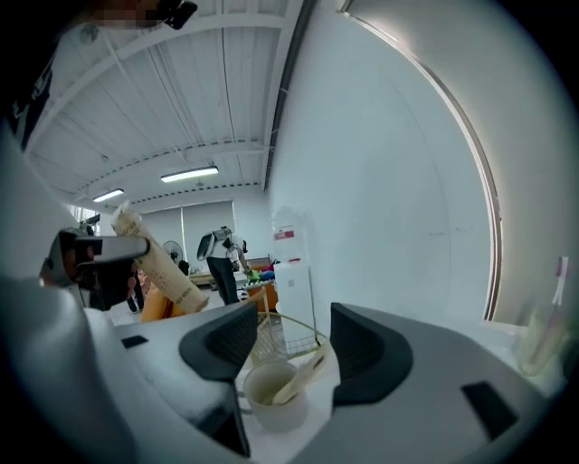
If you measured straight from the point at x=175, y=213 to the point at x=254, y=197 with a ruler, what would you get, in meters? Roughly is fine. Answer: 2.71 m.
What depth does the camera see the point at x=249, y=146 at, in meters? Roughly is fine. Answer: 2.27 m.
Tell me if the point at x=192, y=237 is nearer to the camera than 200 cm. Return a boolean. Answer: False
